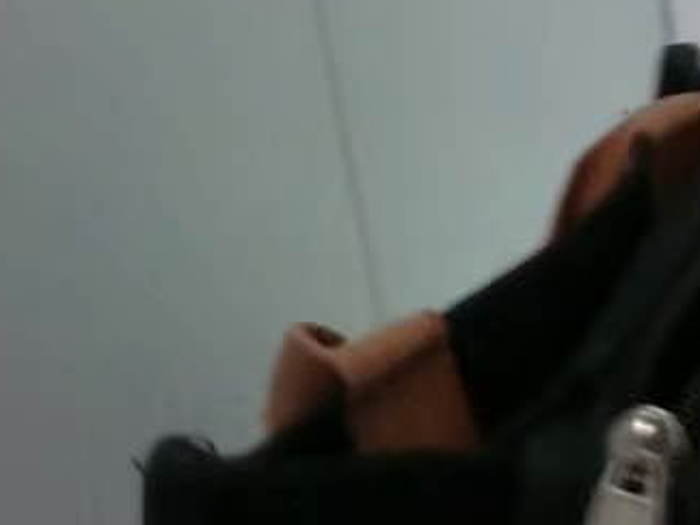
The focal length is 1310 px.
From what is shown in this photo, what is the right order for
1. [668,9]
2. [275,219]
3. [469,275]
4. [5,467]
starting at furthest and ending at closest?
[668,9] → [469,275] → [275,219] → [5,467]

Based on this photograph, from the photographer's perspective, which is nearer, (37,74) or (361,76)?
(37,74)

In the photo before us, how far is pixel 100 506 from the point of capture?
1.602 ft

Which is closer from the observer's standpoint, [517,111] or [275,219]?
[275,219]

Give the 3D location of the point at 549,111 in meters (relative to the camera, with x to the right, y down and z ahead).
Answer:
(0.114, -0.088, 0.779)

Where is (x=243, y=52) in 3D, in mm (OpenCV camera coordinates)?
(-44, -87, 544)

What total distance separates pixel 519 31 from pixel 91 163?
1.127 feet

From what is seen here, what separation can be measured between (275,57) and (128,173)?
0.104 metres

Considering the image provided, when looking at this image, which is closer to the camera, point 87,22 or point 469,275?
point 87,22

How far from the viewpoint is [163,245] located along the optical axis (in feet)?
1.668

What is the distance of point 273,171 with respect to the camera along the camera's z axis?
0.565 metres

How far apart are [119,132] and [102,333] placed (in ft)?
0.248

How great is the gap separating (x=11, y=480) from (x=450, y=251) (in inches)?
12.11

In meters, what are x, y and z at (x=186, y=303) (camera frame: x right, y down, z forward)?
(-0.065, 0.017, 0.522)

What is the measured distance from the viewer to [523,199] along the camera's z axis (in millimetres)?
757

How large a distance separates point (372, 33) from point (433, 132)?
0.236 ft

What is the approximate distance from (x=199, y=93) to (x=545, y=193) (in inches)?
12.17

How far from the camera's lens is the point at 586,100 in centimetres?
81.7

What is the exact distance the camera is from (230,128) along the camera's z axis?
21.23 inches

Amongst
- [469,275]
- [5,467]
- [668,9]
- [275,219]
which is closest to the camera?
[5,467]

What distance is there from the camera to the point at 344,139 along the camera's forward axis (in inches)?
23.99

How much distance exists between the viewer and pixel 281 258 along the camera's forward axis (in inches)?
22.59

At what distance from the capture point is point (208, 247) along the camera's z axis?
1.743ft
